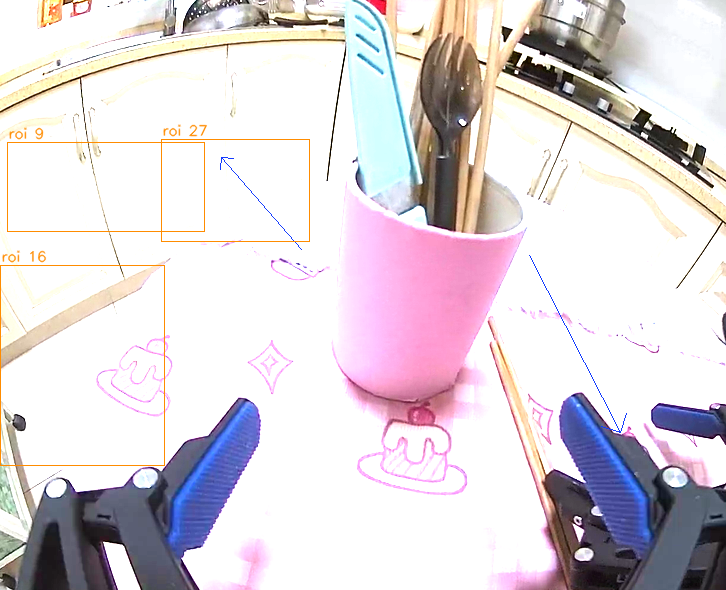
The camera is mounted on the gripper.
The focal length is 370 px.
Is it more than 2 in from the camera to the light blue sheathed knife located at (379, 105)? Yes.
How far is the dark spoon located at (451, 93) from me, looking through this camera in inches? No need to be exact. The z-distance from the camera to the dark spoon located at (451, 93) is 6 in.
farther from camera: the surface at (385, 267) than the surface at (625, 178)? No.
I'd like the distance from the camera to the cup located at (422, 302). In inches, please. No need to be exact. The cup located at (422, 302) is at a depth of 6 in.
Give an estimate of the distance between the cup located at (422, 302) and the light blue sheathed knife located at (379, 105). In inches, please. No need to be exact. The light blue sheathed knife located at (379, 105) lies at a distance from the cup located at (422, 302) of about 3 in.
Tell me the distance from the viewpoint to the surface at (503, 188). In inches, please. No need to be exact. The estimated depth of the surface at (503, 188) from the camera is 6 in.
